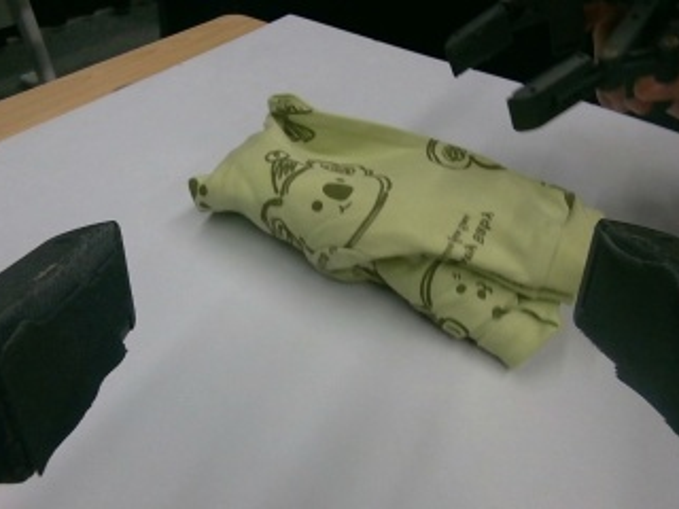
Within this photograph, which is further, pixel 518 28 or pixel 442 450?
pixel 518 28

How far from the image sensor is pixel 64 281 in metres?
0.068

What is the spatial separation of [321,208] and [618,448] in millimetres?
182

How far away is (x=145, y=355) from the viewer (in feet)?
0.742

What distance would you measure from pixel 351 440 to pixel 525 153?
0.991ft

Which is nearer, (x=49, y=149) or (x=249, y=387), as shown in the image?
(x=249, y=387)

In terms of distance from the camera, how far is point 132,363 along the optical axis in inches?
8.75

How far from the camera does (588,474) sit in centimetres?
20.9

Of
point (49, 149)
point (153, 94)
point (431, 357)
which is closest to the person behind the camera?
point (431, 357)

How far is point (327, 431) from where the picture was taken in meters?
0.209

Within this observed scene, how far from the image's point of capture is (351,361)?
237 mm

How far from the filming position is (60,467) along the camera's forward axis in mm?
186

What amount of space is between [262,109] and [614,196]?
0.301 m

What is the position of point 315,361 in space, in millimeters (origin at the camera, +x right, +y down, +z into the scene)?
(-13, 55, 235)

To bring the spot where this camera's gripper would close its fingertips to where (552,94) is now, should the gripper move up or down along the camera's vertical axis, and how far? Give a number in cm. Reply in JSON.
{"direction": "up", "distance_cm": 8.0}

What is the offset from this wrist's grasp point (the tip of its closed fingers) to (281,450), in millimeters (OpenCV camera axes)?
(-31, 84, 88)

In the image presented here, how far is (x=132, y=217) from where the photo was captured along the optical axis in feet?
0.972

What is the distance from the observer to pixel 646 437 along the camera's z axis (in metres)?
0.222

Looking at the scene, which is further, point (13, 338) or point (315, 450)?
point (315, 450)

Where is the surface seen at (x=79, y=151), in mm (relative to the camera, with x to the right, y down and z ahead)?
(-200, -79, 344)

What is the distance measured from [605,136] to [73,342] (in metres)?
0.484

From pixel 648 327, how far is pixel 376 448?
155 millimetres

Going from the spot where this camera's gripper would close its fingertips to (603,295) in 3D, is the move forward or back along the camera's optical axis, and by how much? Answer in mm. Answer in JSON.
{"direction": "back", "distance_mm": 31}

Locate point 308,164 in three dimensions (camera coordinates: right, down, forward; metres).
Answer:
(-0.019, -0.054, 0.274)

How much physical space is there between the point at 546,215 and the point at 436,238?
66mm

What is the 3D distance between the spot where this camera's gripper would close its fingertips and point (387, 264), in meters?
0.136

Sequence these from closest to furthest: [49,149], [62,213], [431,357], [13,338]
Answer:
[13,338] < [431,357] < [62,213] < [49,149]
